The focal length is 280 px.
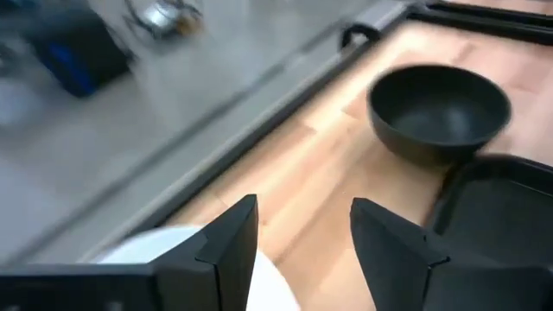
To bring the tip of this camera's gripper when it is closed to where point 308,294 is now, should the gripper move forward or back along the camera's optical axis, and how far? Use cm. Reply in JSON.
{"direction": "forward", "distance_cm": 17.2}

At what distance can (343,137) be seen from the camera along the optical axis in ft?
1.407

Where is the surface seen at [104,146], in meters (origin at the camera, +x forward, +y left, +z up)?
(1.818, 1.143, 0.081)

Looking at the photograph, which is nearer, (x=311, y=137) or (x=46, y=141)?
(x=311, y=137)

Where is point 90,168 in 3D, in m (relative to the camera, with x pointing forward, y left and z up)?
(1.689, 1.148, -0.056)

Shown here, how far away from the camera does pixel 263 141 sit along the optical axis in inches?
17.60

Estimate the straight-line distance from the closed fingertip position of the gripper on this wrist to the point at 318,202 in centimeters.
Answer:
25.2

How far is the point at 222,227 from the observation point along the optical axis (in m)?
0.077

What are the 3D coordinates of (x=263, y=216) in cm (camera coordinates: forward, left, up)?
(35.2, 1.9, -7.2)

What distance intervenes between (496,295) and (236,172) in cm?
37.9

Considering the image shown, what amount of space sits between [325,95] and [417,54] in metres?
0.224

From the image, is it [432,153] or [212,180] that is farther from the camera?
[212,180]

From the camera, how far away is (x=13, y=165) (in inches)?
71.04

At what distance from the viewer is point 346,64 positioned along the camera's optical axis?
0.562 meters

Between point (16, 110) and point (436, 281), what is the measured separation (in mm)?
3156

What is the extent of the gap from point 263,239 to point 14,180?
82.92 inches

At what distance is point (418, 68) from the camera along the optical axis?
389 millimetres

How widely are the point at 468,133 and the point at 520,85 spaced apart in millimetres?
192

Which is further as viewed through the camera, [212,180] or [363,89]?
[363,89]

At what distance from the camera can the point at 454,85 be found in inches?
14.91

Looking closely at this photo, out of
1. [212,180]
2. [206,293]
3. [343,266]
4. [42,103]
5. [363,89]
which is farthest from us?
[42,103]

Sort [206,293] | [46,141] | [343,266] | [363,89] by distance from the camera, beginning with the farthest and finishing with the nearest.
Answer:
[46,141]
[363,89]
[343,266]
[206,293]

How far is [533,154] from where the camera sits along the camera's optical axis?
0.360 m

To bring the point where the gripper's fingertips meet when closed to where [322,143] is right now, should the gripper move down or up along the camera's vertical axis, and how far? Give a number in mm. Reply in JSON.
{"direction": "up", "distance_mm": 42}

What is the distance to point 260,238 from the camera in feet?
1.091

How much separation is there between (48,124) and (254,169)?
2.396 m

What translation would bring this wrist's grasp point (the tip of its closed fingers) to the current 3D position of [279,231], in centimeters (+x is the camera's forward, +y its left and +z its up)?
(22.6, 0.9, -6.8)
